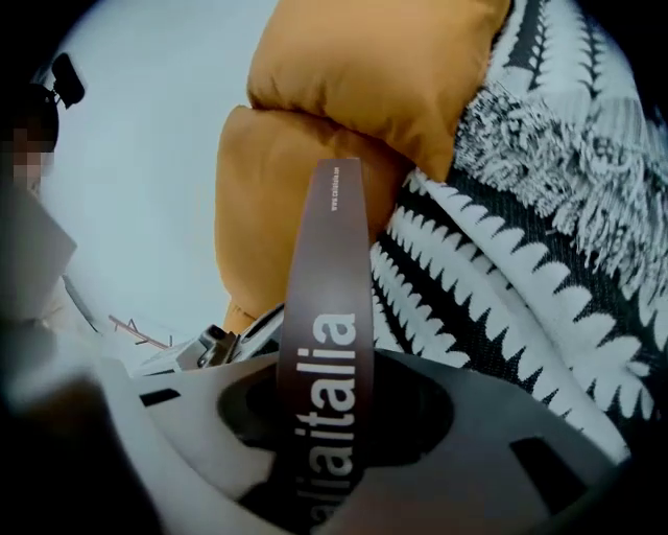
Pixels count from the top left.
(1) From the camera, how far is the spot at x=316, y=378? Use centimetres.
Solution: 6.7
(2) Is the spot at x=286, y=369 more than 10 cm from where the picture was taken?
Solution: no
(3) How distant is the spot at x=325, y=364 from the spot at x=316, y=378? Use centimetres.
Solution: 0.8
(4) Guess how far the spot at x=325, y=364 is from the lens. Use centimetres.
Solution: 7.1
